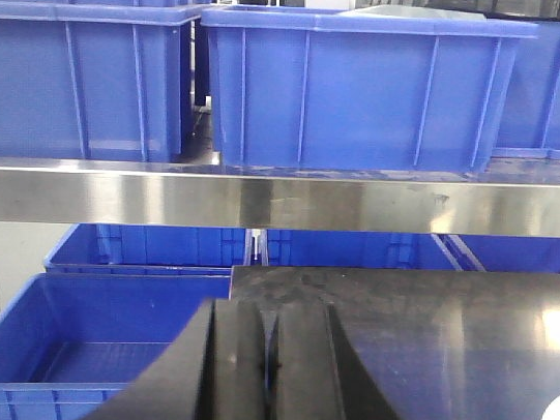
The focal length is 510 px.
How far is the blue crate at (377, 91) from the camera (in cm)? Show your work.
Actual size ≈ 32.1 cm
Endpoints: (211, 84), (503, 97)
Apparent size = √((503 - 211)² + (97 - 84)²) = 292 px
Depth = focal length · actual size / apparent size = 510 · 32.1 / 292 = 56.1 cm
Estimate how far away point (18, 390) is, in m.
0.72
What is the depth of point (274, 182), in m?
0.52
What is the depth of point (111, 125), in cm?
55.4
